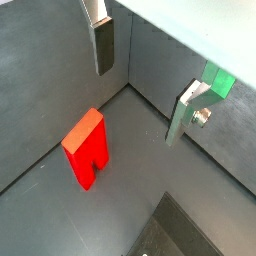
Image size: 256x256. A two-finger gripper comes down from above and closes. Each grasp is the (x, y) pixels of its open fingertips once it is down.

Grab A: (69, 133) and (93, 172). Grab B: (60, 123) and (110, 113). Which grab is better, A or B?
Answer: A

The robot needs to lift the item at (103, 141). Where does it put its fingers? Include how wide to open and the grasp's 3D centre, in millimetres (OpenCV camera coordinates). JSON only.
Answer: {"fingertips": [[64, 168], [106, 124]], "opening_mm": 85, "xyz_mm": [-60, 19, 250]}

